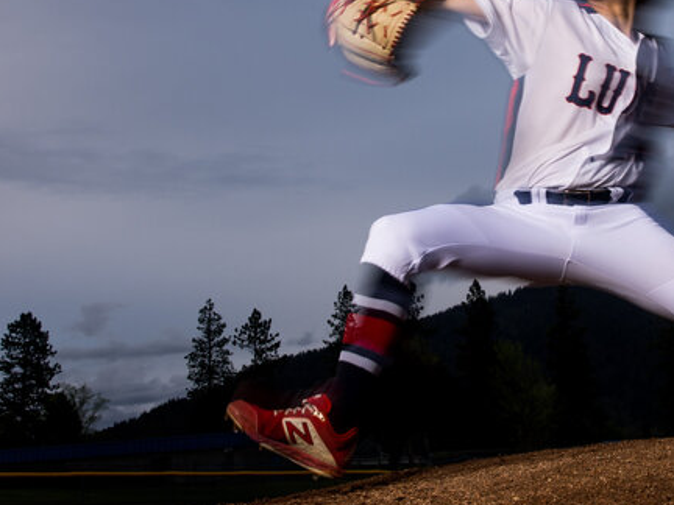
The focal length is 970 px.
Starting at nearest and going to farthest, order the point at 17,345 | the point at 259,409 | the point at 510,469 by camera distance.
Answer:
1. the point at 259,409
2. the point at 510,469
3. the point at 17,345

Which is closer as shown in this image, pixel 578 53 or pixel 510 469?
pixel 578 53

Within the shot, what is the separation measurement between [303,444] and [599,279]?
4.61ft

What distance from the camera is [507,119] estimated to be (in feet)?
14.5

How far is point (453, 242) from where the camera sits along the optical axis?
3.85 metres

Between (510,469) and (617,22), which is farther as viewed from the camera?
(510,469)

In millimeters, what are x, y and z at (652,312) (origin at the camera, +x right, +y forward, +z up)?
(1368, 4101, -259)

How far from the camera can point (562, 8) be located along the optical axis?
14.7 ft

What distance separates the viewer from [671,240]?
4017mm

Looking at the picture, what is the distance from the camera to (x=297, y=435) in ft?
12.6

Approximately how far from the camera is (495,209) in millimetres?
4033

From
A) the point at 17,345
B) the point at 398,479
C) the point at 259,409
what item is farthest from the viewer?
the point at 17,345

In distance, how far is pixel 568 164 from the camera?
413 centimetres

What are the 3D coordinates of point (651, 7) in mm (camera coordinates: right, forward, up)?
(1534, 4664, 1199)

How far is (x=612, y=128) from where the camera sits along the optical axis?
4.21 metres

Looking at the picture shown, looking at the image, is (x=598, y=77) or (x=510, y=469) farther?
(x=510, y=469)

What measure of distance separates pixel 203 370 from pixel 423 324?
48.5 feet

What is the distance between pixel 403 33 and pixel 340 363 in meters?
1.56

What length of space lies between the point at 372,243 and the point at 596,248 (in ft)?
3.06

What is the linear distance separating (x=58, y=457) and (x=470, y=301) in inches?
1065

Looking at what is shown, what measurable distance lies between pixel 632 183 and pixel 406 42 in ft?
3.96

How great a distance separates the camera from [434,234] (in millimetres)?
3843

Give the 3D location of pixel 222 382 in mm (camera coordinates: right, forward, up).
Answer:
(-6975, 59358, -7972)
